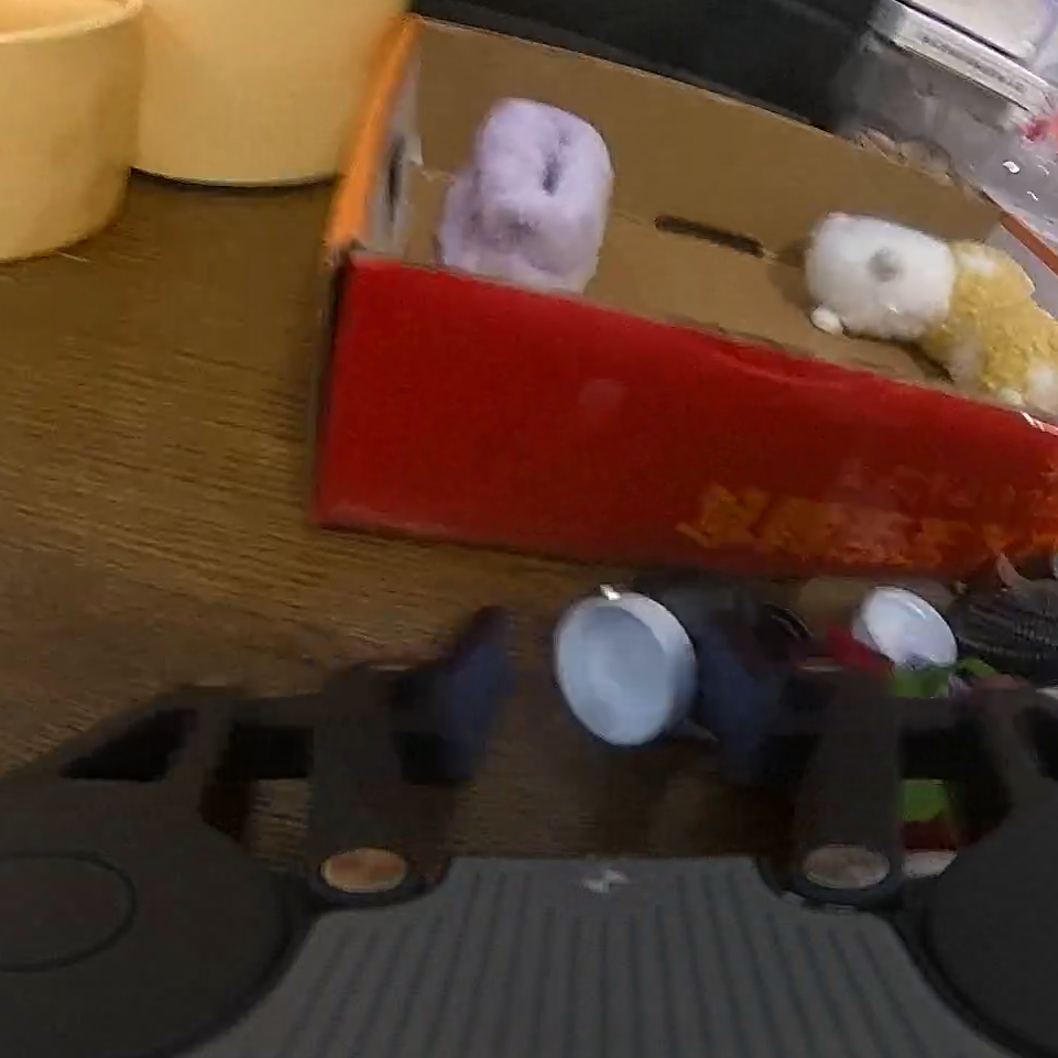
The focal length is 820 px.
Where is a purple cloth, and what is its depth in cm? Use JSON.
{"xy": [524, 217], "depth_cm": 24.5}
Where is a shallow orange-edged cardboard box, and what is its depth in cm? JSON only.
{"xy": [671, 411], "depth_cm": 17.5}
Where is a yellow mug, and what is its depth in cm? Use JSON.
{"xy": [17, 77], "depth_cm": 17.8}
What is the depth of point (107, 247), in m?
0.236
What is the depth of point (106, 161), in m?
0.230
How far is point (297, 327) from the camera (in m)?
0.237
